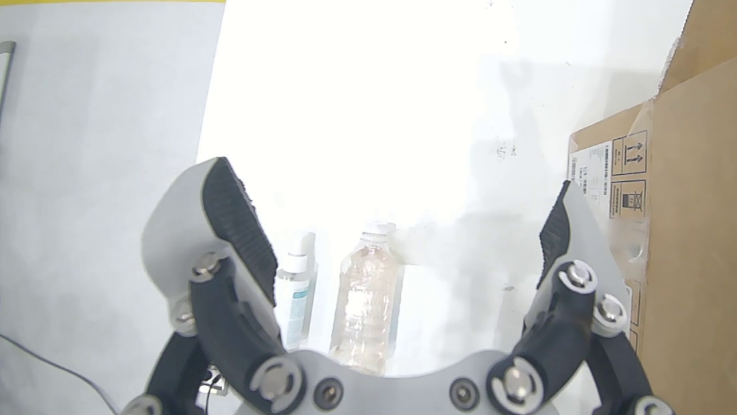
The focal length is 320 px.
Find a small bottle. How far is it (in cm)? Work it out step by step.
Position in the image: (368, 271)
Opposite edges: (338, 293), (393, 300)
Span in pixels = sqrt((393 - 338)**2 + (300 - 293)**2) = 55 px
True span ~ 6.5 cm
Distance from the camera = focal length * true span / span in pixels = 320 * 6.5 / 55 = 37.8 cm
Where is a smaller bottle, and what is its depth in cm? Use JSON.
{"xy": [291, 279], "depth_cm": 37.8}
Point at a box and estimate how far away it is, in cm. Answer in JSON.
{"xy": [717, 210], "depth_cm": 16.4}
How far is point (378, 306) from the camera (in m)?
0.368
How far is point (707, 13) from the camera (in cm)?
19.8
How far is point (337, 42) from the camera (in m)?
0.432
